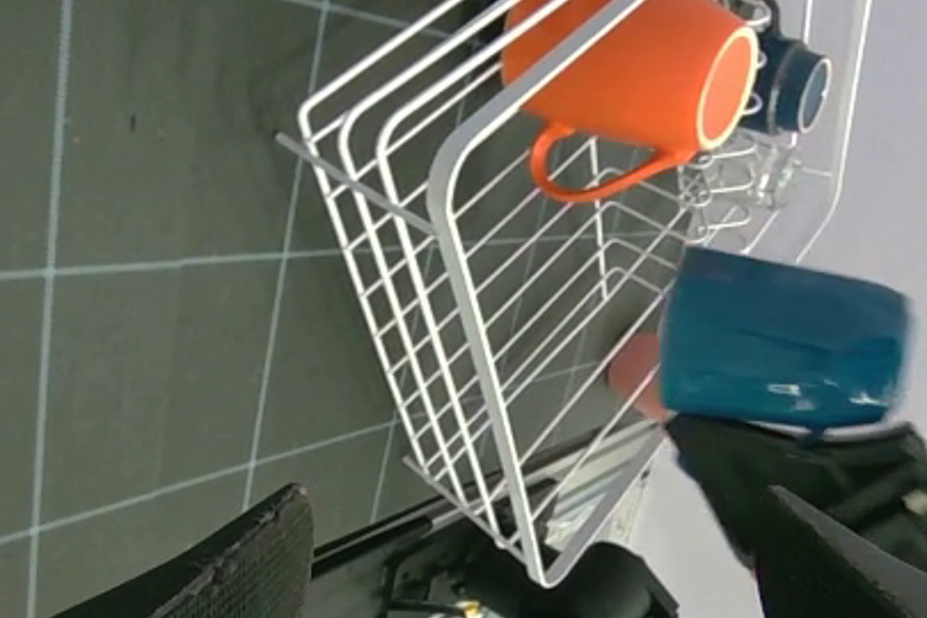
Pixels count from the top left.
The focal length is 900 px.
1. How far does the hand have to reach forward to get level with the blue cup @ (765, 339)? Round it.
Roughly 20 centimetres.
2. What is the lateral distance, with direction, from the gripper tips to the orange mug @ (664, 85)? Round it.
Something like 6 centimetres right.
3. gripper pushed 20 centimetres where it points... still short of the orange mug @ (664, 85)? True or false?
True
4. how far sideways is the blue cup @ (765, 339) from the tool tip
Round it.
Around 10 centimetres right.
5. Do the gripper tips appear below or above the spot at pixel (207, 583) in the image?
The gripper tips appear above the spot at pixel (207, 583) in the image.
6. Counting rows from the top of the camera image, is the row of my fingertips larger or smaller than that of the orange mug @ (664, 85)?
The row number is larger for the fingertips.
